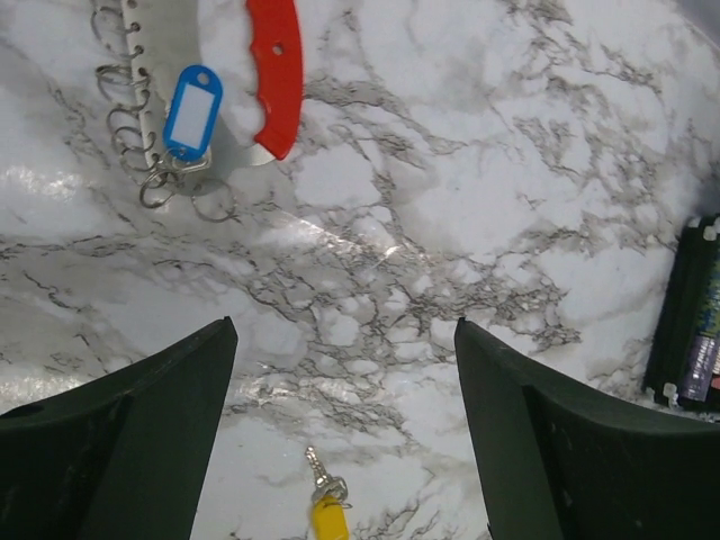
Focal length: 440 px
The direct distance between the surface at column 207, row 354 and the surface at column 399, row 347 works out to 8.3in.
From the lens, the surface at column 399, row 347 is about 12.5in away.
Of the surface at column 261, row 77 and the surface at column 524, row 131, the one nearer the lens is the surface at column 261, row 77.
In this photo, of the surface at column 442, row 303 and the surface at column 126, row 515, the one closer to the camera is the surface at column 126, row 515.
Out of the surface at column 207, row 354 and the surface at column 64, row 270, closest to the camera is the surface at column 207, row 354.
In the real scene, the surface at column 126, row 515 and the surface at column 524, row 131 are separated by 13.9in, point to point.
